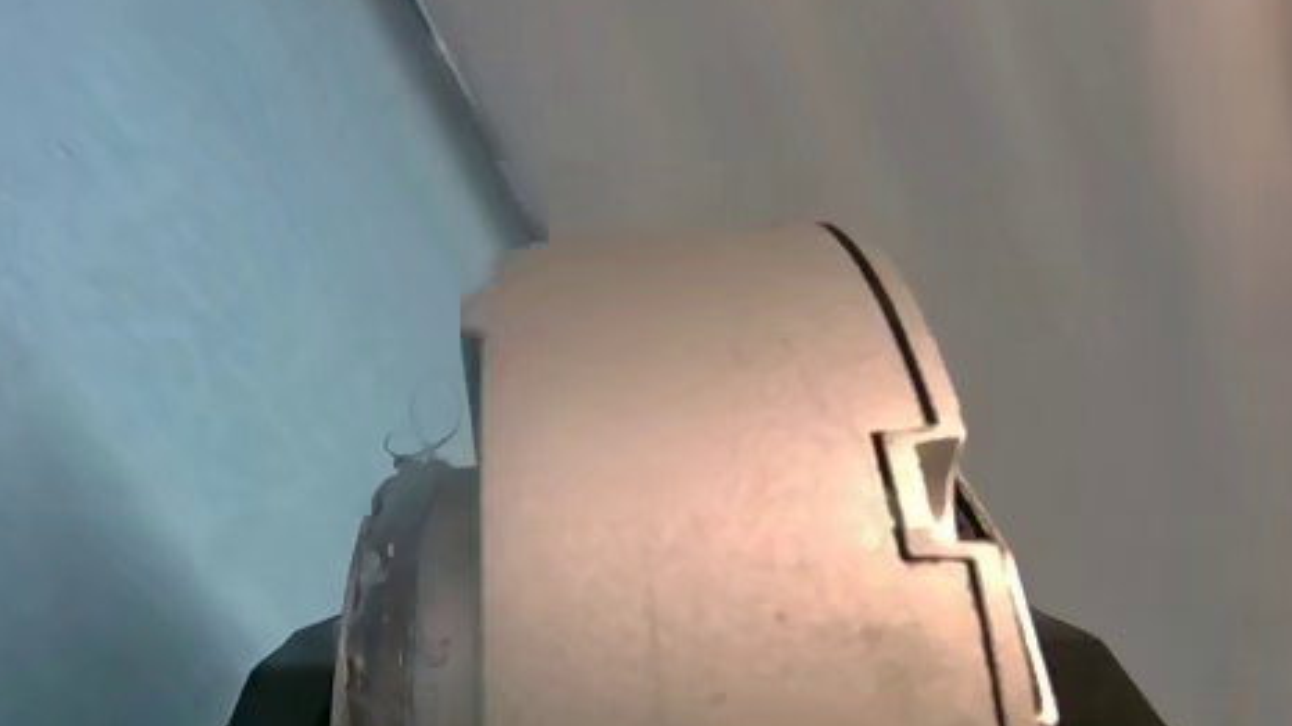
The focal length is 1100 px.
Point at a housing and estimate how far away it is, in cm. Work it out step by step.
Pixel: (744, 721)
Opposite edges: (484, 713), (1028, 671)
Size in the image = √((1028 - 484)² + (713 - 671)²) = 546 px
Physical size ≈ 3.2 cm
Distance from the camera = focal length × physical size / size in the image = 1100 × 3.2 / 546 = 6.4 cm
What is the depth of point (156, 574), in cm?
16.6
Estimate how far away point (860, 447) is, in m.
0.069
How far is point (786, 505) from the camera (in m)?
0.067
